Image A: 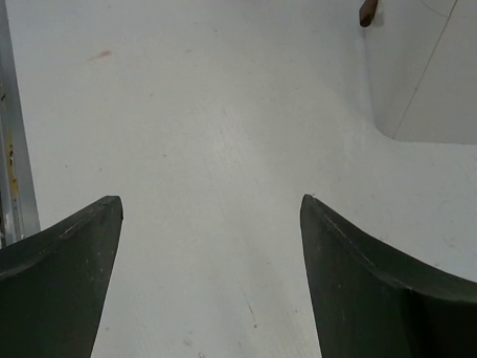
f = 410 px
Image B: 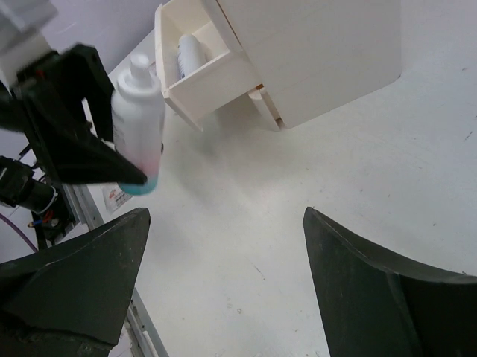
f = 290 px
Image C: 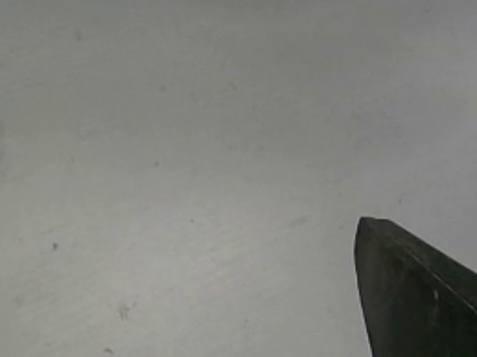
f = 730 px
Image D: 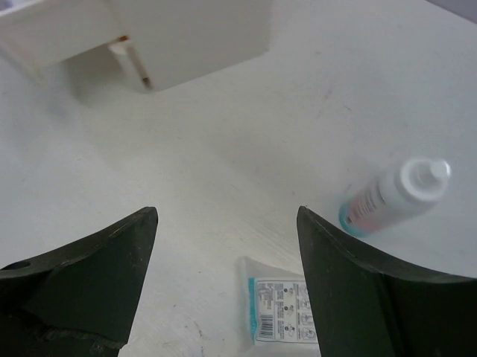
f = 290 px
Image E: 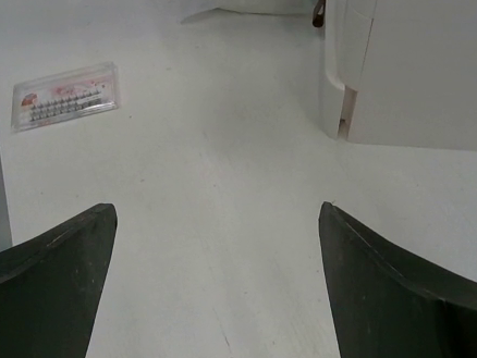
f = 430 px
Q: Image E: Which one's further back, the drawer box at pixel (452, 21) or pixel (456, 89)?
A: pixel (456, 89)
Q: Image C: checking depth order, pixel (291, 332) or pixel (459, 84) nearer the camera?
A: pixel (291, 332)
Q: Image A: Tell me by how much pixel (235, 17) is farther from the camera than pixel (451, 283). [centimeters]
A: 42.4cm
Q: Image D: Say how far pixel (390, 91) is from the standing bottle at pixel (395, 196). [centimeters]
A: 22.5cm
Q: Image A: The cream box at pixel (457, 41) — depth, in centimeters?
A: 28.8cm
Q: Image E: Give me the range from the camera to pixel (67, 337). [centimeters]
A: 10.8cm
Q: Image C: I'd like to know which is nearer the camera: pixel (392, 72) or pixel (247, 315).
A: pixel (247, 315)
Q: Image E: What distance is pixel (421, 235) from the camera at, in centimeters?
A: 36.5cm
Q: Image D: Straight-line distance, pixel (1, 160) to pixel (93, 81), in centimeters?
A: 15.5cm
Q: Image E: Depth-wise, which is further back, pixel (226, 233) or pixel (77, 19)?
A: pixel (77, 19)
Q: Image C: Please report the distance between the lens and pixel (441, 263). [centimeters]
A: 11.7cm
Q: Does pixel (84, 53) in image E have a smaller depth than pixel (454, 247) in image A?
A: no
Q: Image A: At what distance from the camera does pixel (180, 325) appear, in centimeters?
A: 33.7cm
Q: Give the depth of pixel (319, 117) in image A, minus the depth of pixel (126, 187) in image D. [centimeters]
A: 7.1cm
